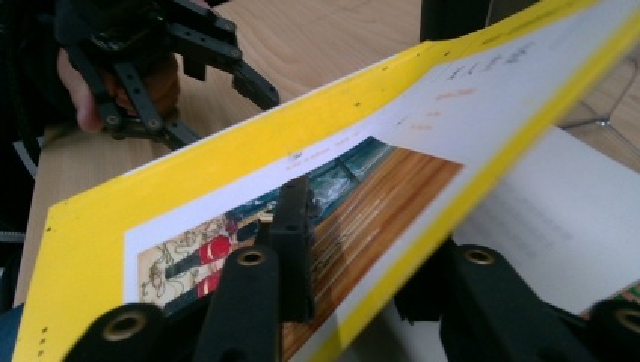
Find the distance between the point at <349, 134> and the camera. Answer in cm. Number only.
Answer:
16.8
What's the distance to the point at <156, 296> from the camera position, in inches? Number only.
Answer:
4.8
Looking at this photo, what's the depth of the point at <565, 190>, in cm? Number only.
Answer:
18.3
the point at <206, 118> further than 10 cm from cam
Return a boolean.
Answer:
True
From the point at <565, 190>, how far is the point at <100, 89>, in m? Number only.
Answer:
0.272
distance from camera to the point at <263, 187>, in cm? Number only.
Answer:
15.3
